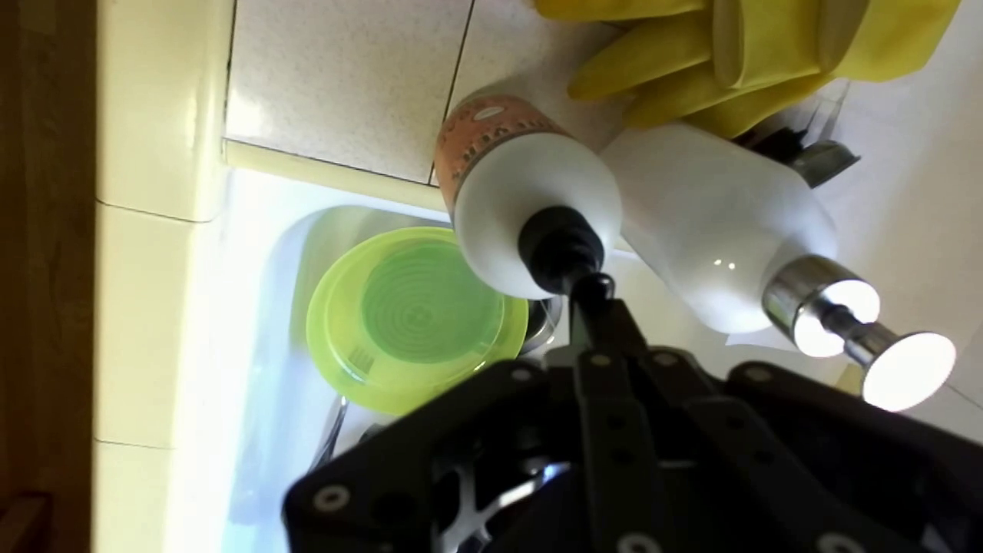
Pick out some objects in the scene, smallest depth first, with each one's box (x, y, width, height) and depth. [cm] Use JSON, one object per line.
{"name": "white soap dispenser", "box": [602, 123, 354, 288], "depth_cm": 22.1}
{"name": "yellow rubber glove", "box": [713, 0, 106, 88], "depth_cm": 27.0}
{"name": "yellow rubber glove", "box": [568, 12, 144, 88], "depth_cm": 27.4}
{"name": "yellow rubber glove", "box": [818, 0, 141, 81], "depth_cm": 27.8}
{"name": "yellow rubber glove", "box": [684, 74, 149, 65], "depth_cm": 28.9}
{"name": "green plastic bowl", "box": [306, 227, 222, 188], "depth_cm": 49.4}

